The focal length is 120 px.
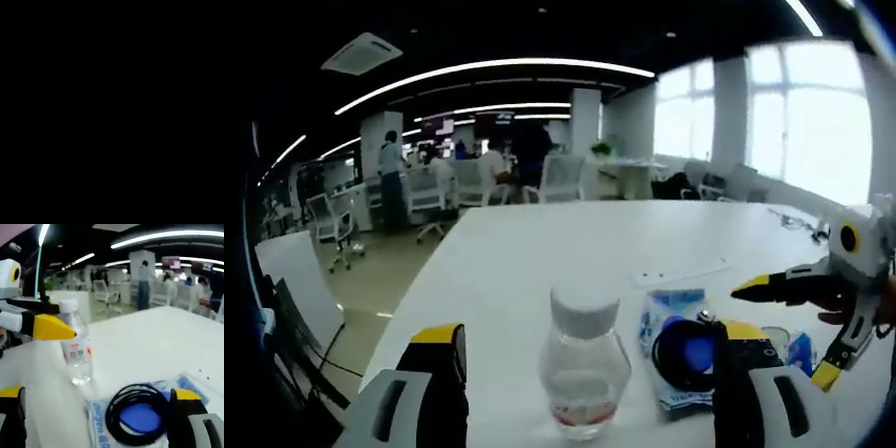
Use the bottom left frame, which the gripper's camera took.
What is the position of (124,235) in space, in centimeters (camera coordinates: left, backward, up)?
(-62.1, -356.5, 374.9)

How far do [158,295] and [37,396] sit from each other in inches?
113.08

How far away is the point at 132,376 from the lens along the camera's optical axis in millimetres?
275

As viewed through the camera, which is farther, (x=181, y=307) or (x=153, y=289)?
(x=153, y=289)

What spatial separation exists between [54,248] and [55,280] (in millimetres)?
1453

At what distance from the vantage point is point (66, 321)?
0.197 metres

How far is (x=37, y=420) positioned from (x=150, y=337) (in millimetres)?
420

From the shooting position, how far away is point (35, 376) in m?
0.262

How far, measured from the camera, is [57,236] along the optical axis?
2.796m

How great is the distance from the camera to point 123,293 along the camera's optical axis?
412.5 centimetres

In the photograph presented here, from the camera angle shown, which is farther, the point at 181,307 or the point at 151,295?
the point at 151,295

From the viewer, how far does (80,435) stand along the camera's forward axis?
0.146 meters

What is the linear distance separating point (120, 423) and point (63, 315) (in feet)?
0.660

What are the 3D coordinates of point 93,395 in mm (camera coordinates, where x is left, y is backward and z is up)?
(34, -225, -119)

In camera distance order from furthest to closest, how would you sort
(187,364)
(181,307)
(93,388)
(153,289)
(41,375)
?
(153,289)
(181,307)
(187,364)
(41,375)
(93,388)

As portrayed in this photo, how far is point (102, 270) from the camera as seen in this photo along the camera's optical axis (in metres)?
5.031

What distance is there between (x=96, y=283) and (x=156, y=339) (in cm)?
294.8

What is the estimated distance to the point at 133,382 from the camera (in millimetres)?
257

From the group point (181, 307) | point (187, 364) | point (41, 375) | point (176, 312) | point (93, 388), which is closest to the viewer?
point (93, 388)

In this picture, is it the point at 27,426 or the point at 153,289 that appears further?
the point at 153,289

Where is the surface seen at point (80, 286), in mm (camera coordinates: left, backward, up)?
(1370, -5175, 2247)

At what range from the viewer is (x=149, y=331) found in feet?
1.619

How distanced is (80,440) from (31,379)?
200 millimetres
